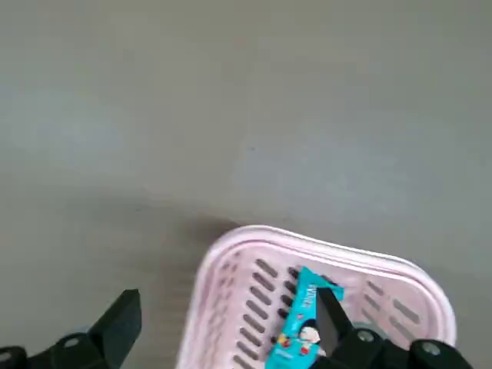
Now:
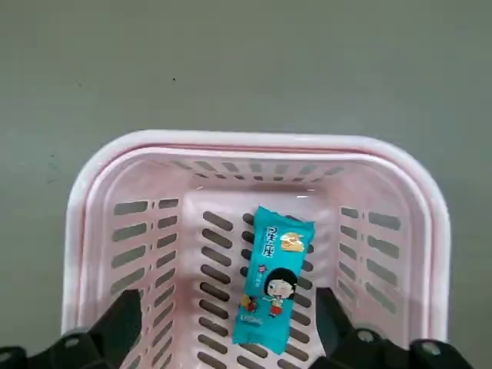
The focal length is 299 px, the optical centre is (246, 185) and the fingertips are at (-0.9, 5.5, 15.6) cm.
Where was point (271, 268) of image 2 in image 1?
[306, 317]
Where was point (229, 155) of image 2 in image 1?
[307, 257]
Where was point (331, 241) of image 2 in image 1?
[354, 302]
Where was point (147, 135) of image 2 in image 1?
[261, 235]
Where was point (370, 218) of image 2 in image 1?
[395, 304]
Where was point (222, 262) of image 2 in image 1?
[264, 301]
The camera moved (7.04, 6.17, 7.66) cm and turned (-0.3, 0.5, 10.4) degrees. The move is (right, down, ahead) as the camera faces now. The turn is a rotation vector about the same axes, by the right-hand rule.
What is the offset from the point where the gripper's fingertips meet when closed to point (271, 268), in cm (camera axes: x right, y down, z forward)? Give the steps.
Same point in image 1: (306, 317)
Lens distortion: small
Without the rotation = (306, 317) rotated by (0.3, -0.5, -10.4) degrees = (326, 302)
Shift in x = 326 - 271 = 55 px
Pixels from centre = 326 - 246 = 80 px
Depth = (focal length * move right - pixels from centre * move ahead) / shift = (299 * 7.04 - 80 * 7.66) / 55 = (2104.96 - 612.8) / 55 = 1492.16 / 55 = 27.1 cm
Right of the camera = (x - centre x) * depth / focal length = (271 - 246) * 27.1 / 299 = 2.3 cm
Down from the camera = (y - centre y) * depth / focal length = (268 - 185) * 27.1 / 299 = 7.5 cm
Offset = (right, down, depth) - fingertips = (2.3, 7.5, 27.1) - (-0.9, 5.5, 15.6) = (3.2, 2.0, 11.5) cm
Between the fingers? no
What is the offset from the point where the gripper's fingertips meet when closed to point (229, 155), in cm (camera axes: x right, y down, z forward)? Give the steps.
Same point in image 1: (307, 257)
Lens distortion: small
Without the rotation = (307, 257) rotated by (0.3, -0.5, -10.4) degrees = (316, 243)
Shift in y = 243 - 155 = 88 px
Pixels from centre = 243 - 185 = 58 px
Depth = (focal length * move down - pixels from centre * move ahead) / shift = (299 * 6.17 - 58 * 7.66) / 88 = (1844.83 - 444.28) / 88 = 1400.55 / 88 = 15.9 cm
Right of the camera = (x - centre x) * depth / focal length = (229 - 246) * 15.9 / 299 = -0.9 cm
Down from the camera = (y - centre y) * depth / focal length = (155 - 185) * 15.9 / 299 = -1.6 cm
Offset = (right, down, depth) - fingertips = (-0.9, -1.6, 15.9) - (-0.9, 5.5, 15.6) = (0.0, -7.1, 0.3) cm
Between the fingers? no
